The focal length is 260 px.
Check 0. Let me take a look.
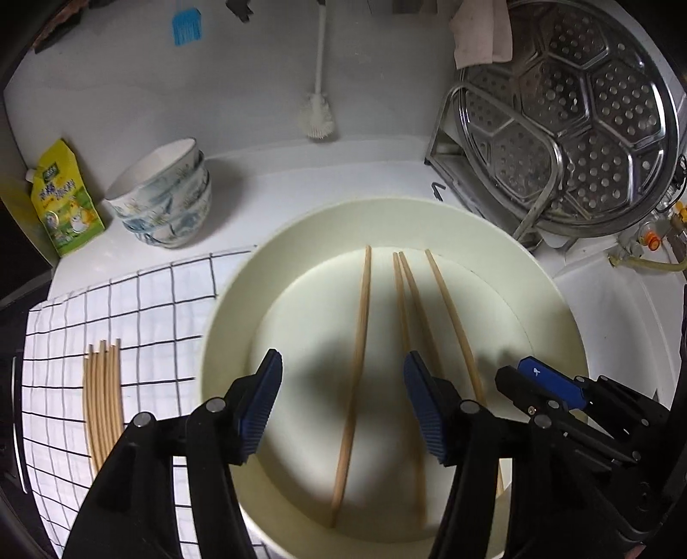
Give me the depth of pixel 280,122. 293 millimeters
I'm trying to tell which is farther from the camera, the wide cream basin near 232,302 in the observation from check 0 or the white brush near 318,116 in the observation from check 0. the white brush
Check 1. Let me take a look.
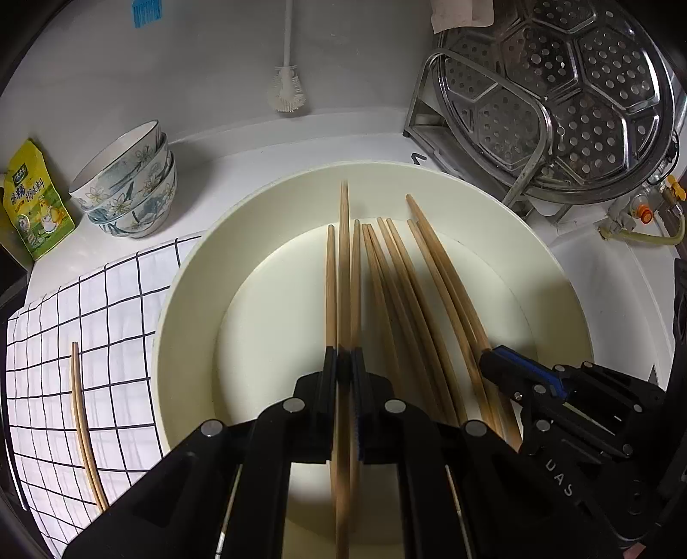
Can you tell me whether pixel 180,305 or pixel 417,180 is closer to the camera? pixel 180,305
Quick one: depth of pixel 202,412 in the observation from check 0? 69 millimeters
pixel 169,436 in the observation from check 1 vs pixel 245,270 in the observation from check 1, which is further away pixel 245,270 in the observation from check 1
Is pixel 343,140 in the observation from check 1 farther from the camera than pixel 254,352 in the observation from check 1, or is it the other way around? pixel 343,140 in the observation from check 1
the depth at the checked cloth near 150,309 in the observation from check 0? 218 millimeters
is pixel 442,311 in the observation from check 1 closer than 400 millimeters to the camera yes
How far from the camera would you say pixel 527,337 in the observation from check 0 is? 213 millimeters
